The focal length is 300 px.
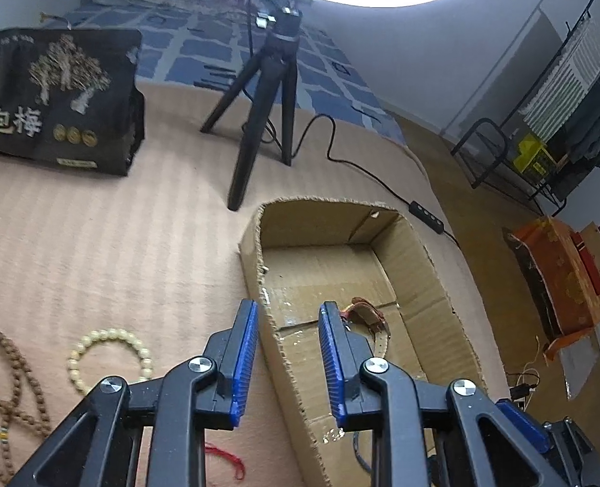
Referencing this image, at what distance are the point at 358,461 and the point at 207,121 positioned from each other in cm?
40.1

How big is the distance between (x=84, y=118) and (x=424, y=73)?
6.098 ft

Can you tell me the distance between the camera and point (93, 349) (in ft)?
0.538

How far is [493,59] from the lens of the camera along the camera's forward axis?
133.8 cm

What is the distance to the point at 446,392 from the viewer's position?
69mm

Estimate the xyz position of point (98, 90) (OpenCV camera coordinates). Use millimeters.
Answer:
(-174, -133, 186)

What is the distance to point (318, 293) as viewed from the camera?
26.6cm

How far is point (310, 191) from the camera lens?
0.362 meters

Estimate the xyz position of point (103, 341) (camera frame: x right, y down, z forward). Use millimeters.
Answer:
(-142, 73, 171)

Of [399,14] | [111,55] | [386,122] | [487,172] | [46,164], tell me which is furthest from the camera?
[487,172]

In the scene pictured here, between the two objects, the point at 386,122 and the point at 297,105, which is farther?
the point at 386,122

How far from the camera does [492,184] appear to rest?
1.758 m

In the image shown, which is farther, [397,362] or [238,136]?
[238,136]

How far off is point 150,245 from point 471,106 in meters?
2.209

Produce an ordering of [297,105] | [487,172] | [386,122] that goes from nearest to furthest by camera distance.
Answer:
[297,105] → [386,122] → [487,172]

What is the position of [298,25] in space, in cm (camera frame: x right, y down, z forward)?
(0.1, -19.7, 21.4)

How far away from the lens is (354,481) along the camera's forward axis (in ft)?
0.573

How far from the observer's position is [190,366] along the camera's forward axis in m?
0.072

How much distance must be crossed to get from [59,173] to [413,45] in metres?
1.770

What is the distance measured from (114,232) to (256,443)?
0.685 feet

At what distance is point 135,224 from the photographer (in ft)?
0.776

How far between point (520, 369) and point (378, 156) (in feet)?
3.444

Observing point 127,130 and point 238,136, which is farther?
point 238,136
